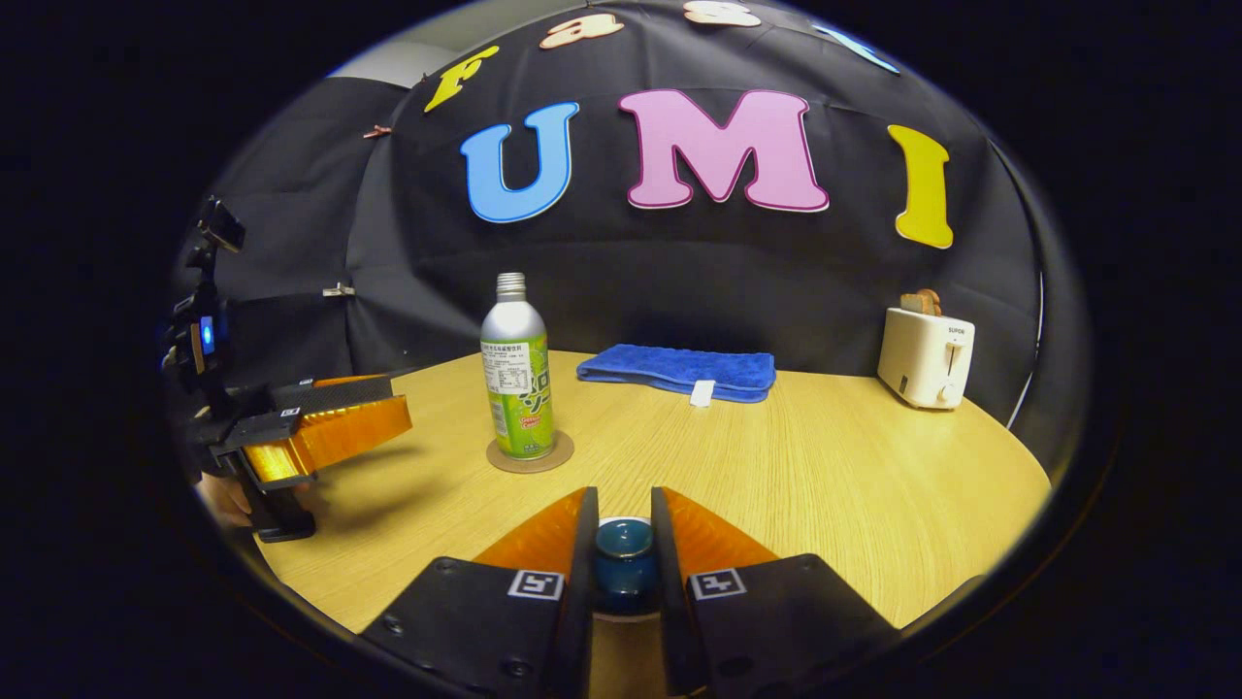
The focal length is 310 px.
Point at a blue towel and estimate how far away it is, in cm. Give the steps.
Position in the image: (662, 367)
Edge pixels: (578, 366), (774, 379)
Span in the image = √((774 - 578)² + (379 - 366)²) = 196 px
Real span ≈ 37.0 cm
Depth = focal length · real span / span in the image = 310 · 37.0 / 196 = 58.5 cm
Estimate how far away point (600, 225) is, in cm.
57.6
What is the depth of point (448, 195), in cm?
60.3
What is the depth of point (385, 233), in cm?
57.7
